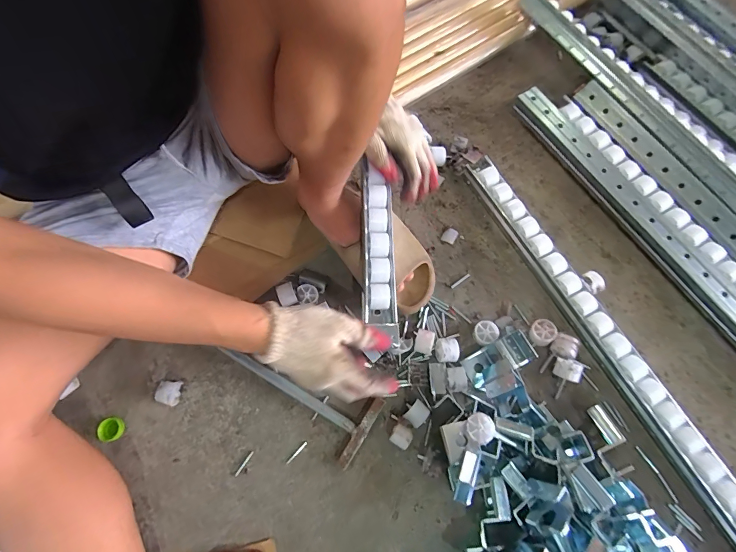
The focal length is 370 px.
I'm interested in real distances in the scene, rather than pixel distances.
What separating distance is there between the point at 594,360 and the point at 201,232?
62.0 centimetres

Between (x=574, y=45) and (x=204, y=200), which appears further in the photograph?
(x=574, y=45)

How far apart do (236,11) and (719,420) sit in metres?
0.75

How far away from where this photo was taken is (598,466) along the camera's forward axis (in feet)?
1.57

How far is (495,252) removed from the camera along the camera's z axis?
0.63 m

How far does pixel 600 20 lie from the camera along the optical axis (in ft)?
2.66

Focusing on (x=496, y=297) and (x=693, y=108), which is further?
(x=693, y=108)

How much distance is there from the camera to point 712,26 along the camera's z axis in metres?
0.72

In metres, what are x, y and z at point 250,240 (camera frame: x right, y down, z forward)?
(-0.195, -0.058, 0.616)

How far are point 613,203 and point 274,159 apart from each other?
55.4 cm

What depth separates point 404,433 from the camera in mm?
508

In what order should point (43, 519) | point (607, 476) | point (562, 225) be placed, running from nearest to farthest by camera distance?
point (43, 519) < point (607, 476) < point (562, 225)

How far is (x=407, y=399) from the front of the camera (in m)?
0.55

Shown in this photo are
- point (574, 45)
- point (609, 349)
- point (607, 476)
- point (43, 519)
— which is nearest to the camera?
point (43, 519)

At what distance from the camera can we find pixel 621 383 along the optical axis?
53.9cm

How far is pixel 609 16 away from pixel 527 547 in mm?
1017

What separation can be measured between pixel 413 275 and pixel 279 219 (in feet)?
0.80

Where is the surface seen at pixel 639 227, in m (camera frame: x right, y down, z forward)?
(0.446, -0.079, 0.609)

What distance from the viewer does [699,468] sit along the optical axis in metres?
0.48

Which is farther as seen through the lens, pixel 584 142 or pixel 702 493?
pixel 584 142

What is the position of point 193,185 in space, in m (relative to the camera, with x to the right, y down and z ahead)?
(-0.223, -0.116, 0.476)

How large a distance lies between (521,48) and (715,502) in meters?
0.88

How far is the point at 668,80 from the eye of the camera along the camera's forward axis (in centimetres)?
72.4
